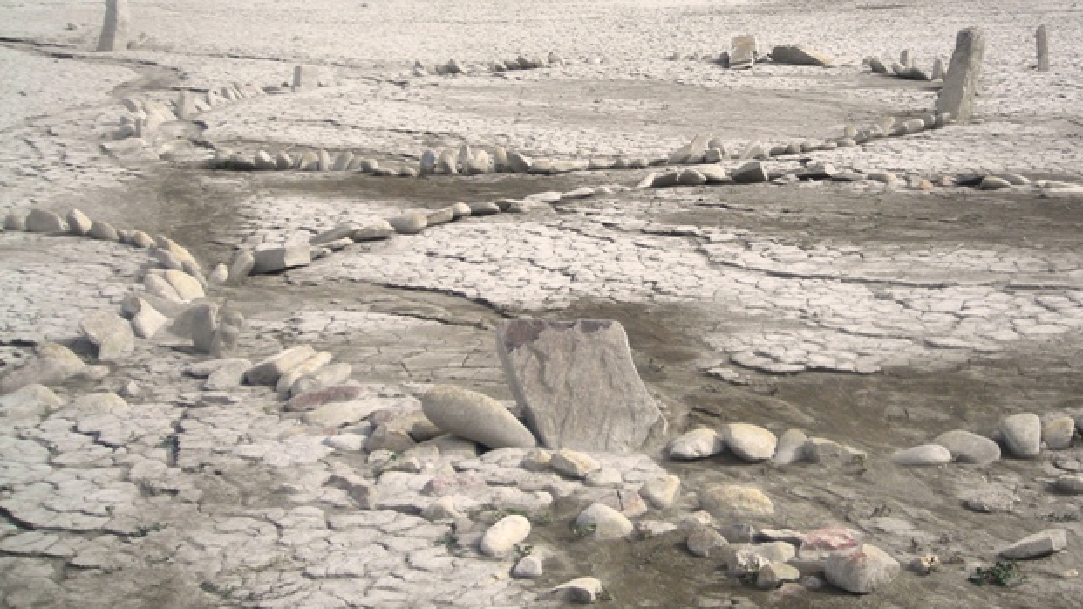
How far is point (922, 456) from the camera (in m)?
4.734
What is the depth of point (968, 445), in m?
4.773
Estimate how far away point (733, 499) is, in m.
4.383
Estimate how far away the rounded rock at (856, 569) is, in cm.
388.7
